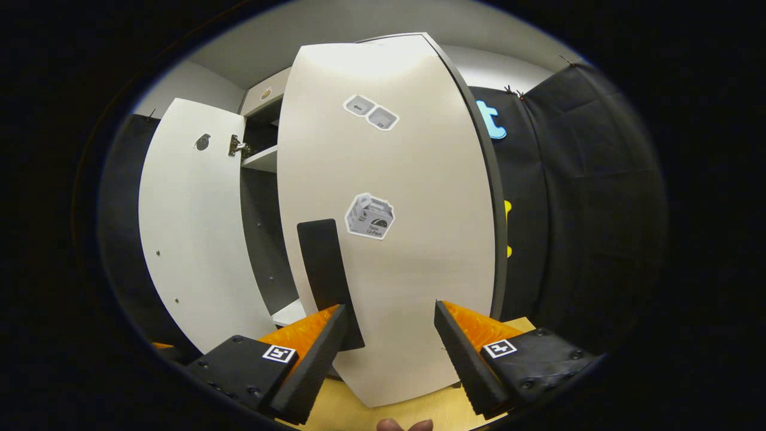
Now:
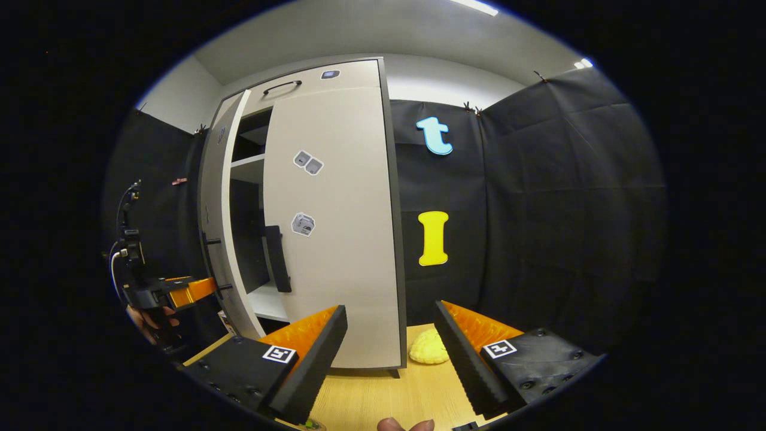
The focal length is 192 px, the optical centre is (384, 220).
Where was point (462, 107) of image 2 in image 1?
[504, 91]
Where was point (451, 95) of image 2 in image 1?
[488, 80]
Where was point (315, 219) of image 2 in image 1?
[393, 205]
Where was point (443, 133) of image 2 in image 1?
[493, 116]
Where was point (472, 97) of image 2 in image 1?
[509, 82]
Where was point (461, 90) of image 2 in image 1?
[496, 76]
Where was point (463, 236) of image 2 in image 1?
[525, 227]
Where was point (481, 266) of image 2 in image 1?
[543, 259]
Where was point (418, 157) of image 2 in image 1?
hidden
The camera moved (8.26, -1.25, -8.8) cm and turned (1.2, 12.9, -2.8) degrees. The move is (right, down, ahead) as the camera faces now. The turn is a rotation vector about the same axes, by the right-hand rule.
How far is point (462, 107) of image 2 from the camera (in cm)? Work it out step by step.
In image 1: (504, 91)
Lens distortion: too large to triangulate
Estimated depth ≈ 107.0 cm
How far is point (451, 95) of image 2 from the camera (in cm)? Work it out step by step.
In image 1: (488, 80)
Lens distortion: too large to triangulate
Estimated depth ≈ 109.5 cm
